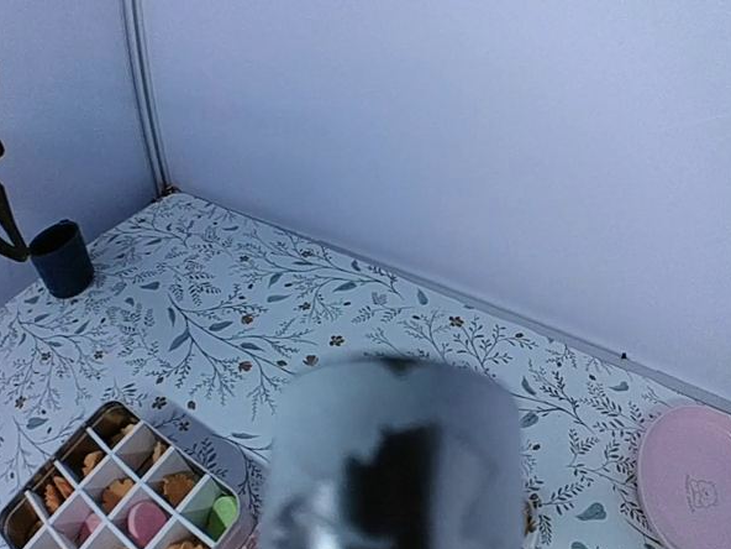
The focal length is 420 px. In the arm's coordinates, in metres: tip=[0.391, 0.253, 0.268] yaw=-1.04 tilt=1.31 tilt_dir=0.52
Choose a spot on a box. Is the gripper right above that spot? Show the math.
Box: at (64, 472)
Where the gripper would land: below the image
Offset right in the image ≈ -0.281 m
Offset up in the image ≈ 0.070 m
Image right, in the arm's axes = (cos(yaw), sin(yaw)) = (cos(-1.04), sin(-1.04)) = (0.506, -0.862)
Image up, in the arm's axes = (-sin(yaw), cos(yaw)) = (0.862, 0.506)
Move = offset right × image right + offset up × image up = -0.281 × (0.506, -0.862) + 0.070 × (0.862, 0.506) = (-0.082, 0.278) m
Goal = tip + move = (0.391, 0.253) + (-0.082, 0.278) = (0.309, 0.531) m
Distance to move = √((-0.082)² + 0.278²) = 0.290 m
Lined up (within 0.02 m)? 0.290 ≥ 0.02, so no
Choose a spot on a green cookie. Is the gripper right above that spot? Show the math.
Green cookie: at (224, 512)
Where the gripper would land: below the image
Offset right in the image ≈ -0.127 m
Offset up in the image ≈ 0.071 m
Image right, in the arm's axes = (cos(yaw), sin(yaw)) = (cos(-1.04), sin(-1.04)) = (0.506, -0.862)
Image up, in the arm's axes = (-sin(yaw), cos(yaw)) = (0.862, 0.506)
Move = offset right × image right + offset up × image up = -0.127 × (0.506, -0.862) + 0.071 × (0.862, 0.506) = (-0.003, 0.145) m
Goal = tip + move = (0.391, 0.253) + (-0.003, 0.145) = (0.388, 0.398) m
Distance to move = √((-0.003)² + 0.145²) = 0.145 m
Lined up (within 0.02 m)? 0.145 ≥ 0.02, so no
